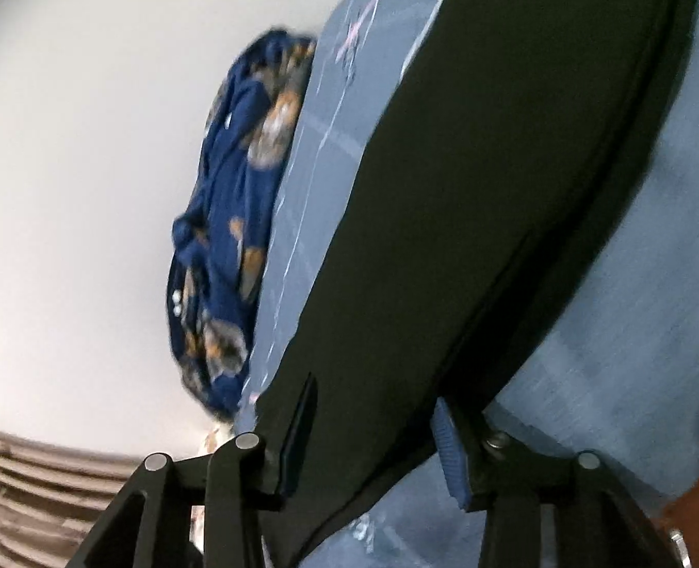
How far is the surface at <230, 416> from me, looking through this camera?
Options: 75 cm | 116 cm
=> 75 cm
how far away is the surface at <241, 495> from the surface at <554, 124>
Options: 23 cm | 77 cm | 13 cm | 42 cm
=> 13 cm
what depth is the surface at <266, 327> at
Options: 73 cm | 49 cm
=> 49 cm
Q: distance between the surface at <230, 416> and the surface at <254, 281>?
Options: 28 cm | 43 cm
=> 43 cm
How much deeper does the surface at <124, 119> sit in the image than the surface at <554, 124>?
Options: 39 cm | 26 cm
=> 39 cm
